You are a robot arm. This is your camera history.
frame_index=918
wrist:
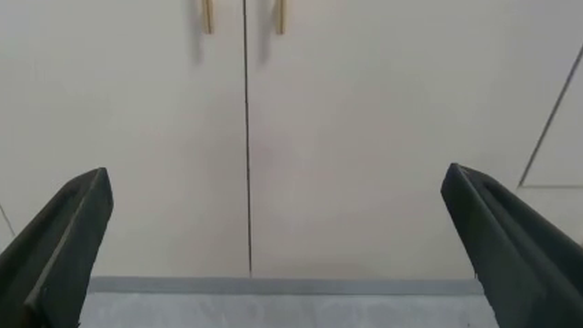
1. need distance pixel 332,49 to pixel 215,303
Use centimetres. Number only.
55.6
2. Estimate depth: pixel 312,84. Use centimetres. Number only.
59.8
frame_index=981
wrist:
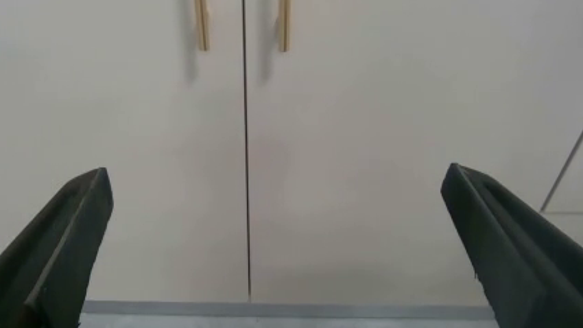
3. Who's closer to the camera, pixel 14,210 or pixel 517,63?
pixel 517,63
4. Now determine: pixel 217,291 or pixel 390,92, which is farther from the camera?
pixel 217,291
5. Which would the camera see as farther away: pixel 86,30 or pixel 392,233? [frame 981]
pixel 392,233
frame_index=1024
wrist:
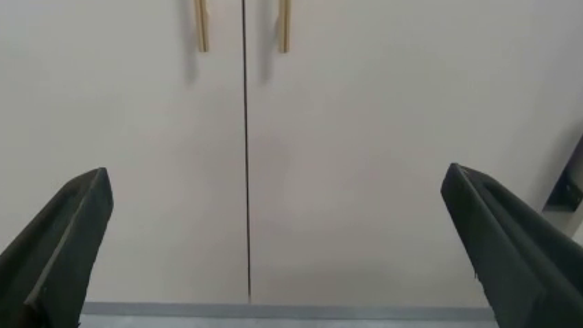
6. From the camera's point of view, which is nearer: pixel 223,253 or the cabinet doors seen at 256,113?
cabinet doors seen at 256,113
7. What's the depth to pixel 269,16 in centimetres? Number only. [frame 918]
54.3
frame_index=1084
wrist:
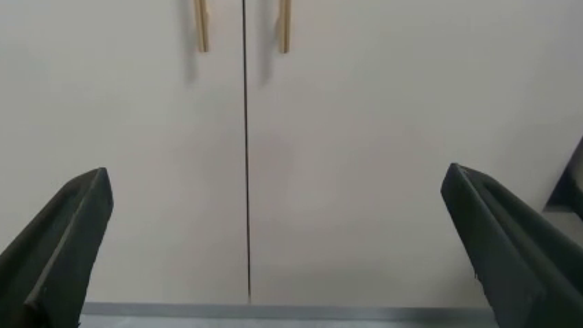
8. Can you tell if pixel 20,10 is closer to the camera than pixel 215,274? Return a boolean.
True
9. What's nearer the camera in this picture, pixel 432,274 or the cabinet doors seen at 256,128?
cabinet doors seen at 256,128
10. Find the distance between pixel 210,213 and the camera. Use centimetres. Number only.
62.7
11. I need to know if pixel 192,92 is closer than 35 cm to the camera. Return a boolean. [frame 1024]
False
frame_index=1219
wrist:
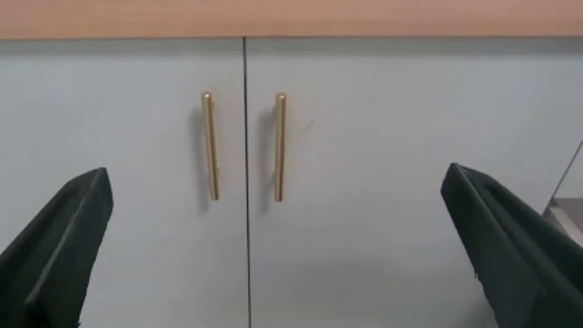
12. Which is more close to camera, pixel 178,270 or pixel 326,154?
pixel 326,154
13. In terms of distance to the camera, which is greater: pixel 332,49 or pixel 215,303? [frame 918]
pixel 215,303
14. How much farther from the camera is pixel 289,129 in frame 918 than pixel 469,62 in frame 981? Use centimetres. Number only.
11.1
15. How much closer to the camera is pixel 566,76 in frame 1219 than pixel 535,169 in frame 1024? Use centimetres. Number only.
8.5
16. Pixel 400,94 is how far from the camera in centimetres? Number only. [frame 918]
61.4
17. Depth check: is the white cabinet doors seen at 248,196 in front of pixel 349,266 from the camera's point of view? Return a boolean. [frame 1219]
True
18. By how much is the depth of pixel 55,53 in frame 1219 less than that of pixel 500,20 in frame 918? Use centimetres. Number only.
9.0
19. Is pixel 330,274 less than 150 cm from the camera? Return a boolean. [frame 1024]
True
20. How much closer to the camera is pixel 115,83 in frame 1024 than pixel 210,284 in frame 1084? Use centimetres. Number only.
20.9
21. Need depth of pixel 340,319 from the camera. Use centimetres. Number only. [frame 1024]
85.5
